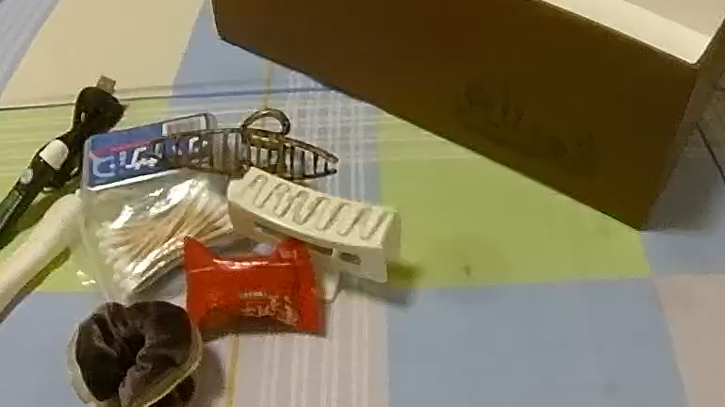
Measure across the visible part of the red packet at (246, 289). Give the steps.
Physical size ≈ 7.1 cm
Edge pixels: (184, 291), (321, 287)
Apparent size = sqrt((321 - 184)^2 + (291 - 287)^2) = 137 px
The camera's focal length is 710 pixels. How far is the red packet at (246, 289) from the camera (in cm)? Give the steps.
Distance from the camera = focal length * physical size / apparent size = 710 * 7.1 / 137 = 36.8 cm
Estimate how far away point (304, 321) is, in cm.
36.0
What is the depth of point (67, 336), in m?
0.359
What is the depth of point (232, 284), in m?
0.354
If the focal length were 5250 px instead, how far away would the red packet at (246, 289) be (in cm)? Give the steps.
Distance from the camera = focal length * physical size / apparent size = 5250 * 7.1 / 137 = 272.1 cm
